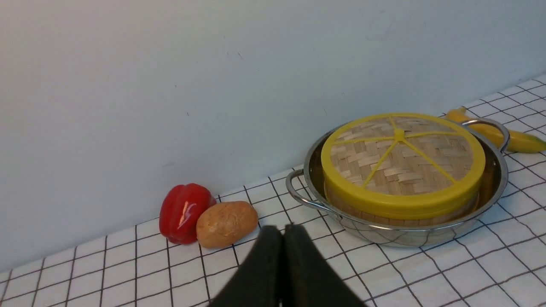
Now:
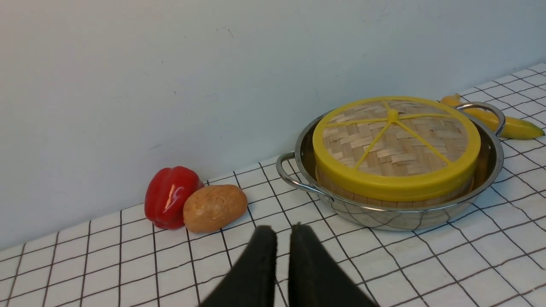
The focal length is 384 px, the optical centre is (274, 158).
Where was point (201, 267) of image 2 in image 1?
[213, 282]
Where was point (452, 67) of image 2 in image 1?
[457, 80]
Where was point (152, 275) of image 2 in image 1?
[167, 290]
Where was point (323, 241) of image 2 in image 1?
[332, 257]
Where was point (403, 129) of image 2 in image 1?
[409, 147]
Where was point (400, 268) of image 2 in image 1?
[407, 285]
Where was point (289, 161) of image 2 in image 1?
[298, 177]
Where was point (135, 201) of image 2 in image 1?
[149, 215]
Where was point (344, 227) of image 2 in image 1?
[352, 242]
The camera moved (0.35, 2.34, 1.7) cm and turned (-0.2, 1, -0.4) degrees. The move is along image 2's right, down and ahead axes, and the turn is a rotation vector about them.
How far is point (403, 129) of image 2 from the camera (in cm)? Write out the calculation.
Same point in image 1: (409, 147)
Lens distortion: small
With the camera's turn undone = (409, 147) rotated by (0.2, -1, 0.4) degrees = (402, 147)
Shift in y = 147 − 129 = 18 px
Pixels from centre = 147 − 158 = -11 px
Depth = (focal length × move down − pixels from centre × move ahead) ÷ shift = (384 × 2.34 − (-11) × 1.7) ÷ 18 = (898.56 − (-18.7)) ÷ 18 = 917.26 ÷ 18 = 51.0 cm
